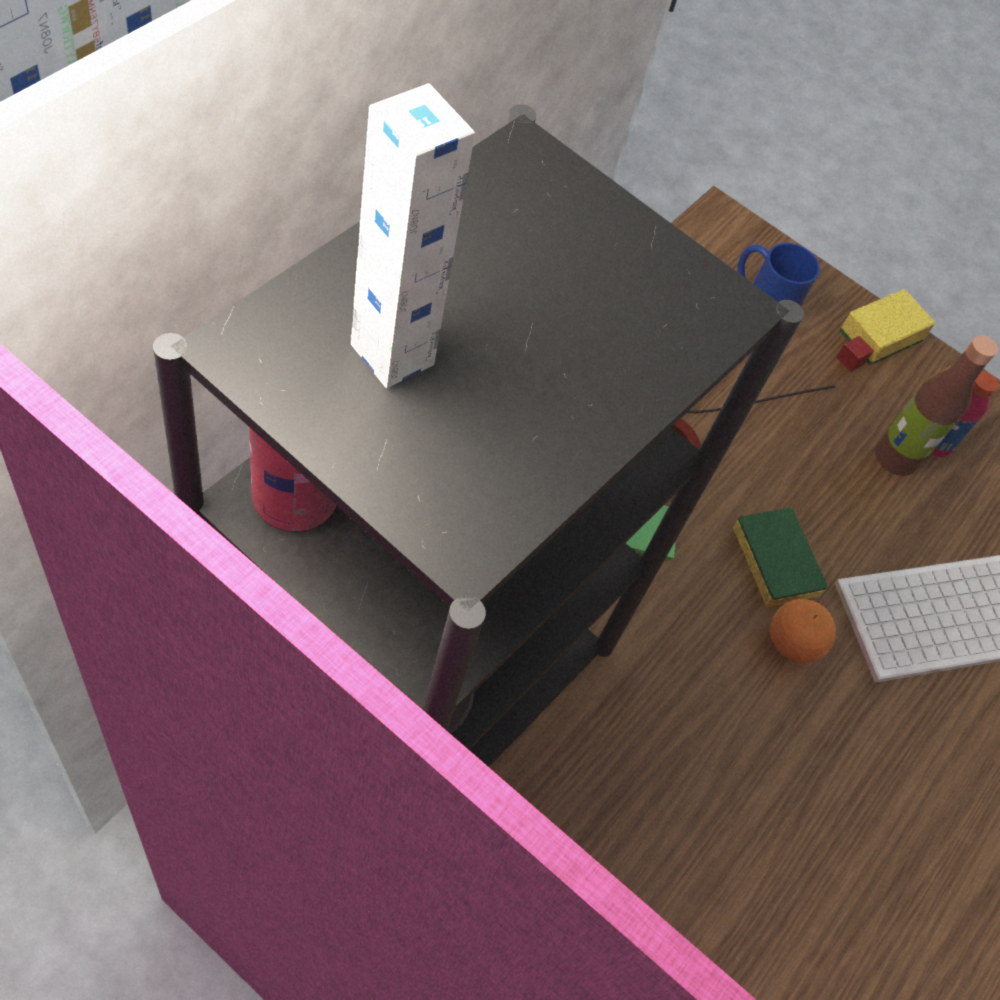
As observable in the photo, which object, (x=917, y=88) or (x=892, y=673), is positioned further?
(x=917, y=88)

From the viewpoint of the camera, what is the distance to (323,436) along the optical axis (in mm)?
736

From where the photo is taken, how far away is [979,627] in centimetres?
141.8

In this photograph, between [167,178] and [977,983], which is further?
[977,983]

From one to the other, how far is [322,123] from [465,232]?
38.5 centimetres

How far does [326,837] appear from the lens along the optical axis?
892 millimetres

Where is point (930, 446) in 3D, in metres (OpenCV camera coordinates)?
(0.535, -0.066, 1.485)

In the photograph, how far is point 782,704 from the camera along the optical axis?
134.4cm

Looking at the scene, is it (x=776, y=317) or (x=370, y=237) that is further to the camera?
(x=776, y=317)

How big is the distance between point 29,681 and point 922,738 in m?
1.03

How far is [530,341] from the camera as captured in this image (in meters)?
0.80

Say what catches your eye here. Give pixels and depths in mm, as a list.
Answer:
- bottle (933, 410): 1430 mm

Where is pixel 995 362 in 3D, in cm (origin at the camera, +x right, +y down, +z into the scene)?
(115.7, -32.1, 278.9)

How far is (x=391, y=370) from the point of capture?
0.75 m

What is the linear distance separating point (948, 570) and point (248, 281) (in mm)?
891

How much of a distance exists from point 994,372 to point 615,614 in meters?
1.87

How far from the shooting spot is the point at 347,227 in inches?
52.07

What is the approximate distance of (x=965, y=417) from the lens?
1.49 metres
